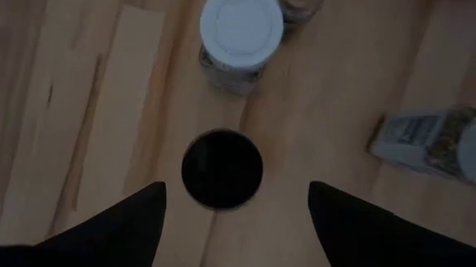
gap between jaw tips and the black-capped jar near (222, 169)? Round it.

0.03 m.

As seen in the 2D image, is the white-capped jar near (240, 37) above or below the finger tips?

Above.

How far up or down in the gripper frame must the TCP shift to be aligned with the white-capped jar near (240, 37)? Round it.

0.06 m up.

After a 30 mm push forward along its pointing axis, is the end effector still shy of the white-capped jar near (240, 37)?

Yes.

